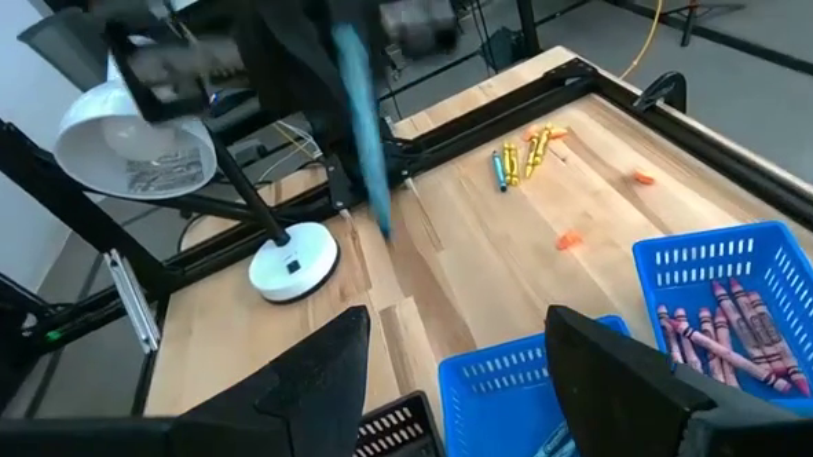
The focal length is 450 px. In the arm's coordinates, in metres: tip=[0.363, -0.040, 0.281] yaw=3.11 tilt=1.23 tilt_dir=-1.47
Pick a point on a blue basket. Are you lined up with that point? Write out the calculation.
Blue basket: pixel (502, 415)
Where the gripper would land, going straight down: below the picture
Error right in the picture ≈ -0.042 m
Error up in the picture ≈ 0.121 m
Picture right, in the arm's axes = (cos(yaw), sin(yaw)) = (cos(3.11), sin(3.11)) = (-1.000, 0.032)
Picture up, in the arm's axes = (-sin(yaw), cos(yaw)) = (-0.032, -1.000)
Move = error right * picture right + error up * picture up = -0.042 * (-1.000, 0.032) + 0.121 * (-0.032, -1.000) = (0.038, -0.122) m
New position = tip + move = (0.363, -0.040) + (0.038, -0.122) = (0.401, -0.162) m
Distance to move = sqrt(0.038^2 + (-0.122)^2) = 0.128 m
Lined up (within 0.02 m)? 0.128 >= 0.02, so no
